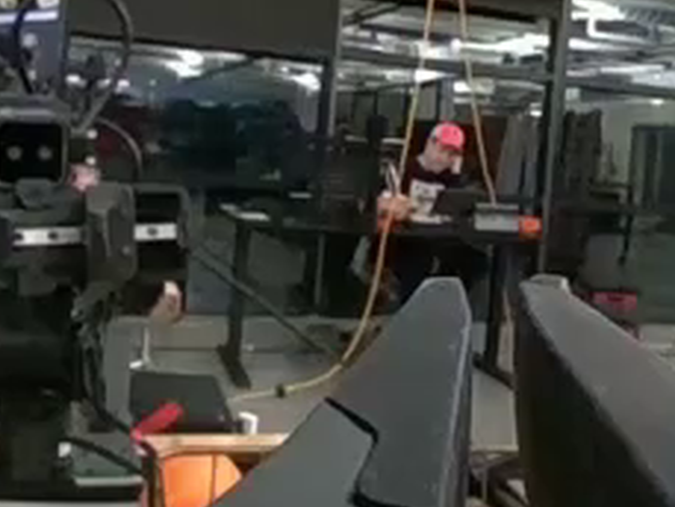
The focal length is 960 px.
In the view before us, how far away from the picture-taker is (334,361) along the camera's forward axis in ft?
14.62

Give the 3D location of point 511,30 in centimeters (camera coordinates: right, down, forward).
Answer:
(89.2, -113.7, 477.9)

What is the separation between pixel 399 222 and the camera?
14.328 feet

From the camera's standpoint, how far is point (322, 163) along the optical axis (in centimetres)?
458.0

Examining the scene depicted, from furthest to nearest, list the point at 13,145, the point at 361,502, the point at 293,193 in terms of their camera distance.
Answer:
the point at 293,193
the point at 13,145
the point at 361,502

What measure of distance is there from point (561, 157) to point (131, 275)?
4.56 meters

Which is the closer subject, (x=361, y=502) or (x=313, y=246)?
(x=361, y=502)

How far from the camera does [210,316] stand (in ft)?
14.88

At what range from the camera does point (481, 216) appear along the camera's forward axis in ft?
14.53

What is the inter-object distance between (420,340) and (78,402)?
27.40 inches

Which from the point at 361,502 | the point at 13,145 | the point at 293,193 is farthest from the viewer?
the point at 293,193

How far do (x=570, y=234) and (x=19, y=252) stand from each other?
4632 mm

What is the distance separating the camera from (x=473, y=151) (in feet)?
15.68

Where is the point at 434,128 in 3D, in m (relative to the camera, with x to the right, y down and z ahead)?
(0.481, -0.615, 4.643)

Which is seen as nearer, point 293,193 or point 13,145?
point 13,145

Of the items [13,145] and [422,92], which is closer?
[13,145]

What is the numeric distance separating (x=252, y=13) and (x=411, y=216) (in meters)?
1.20

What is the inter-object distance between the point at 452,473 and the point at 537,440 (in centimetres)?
2.4

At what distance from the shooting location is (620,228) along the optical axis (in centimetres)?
505.8

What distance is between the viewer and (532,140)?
4.85m

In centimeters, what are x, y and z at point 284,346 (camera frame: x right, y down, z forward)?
(-23.9, 42.9, 465.5)

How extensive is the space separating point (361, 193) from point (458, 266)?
1.949 feet

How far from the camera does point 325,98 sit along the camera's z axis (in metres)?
4.57
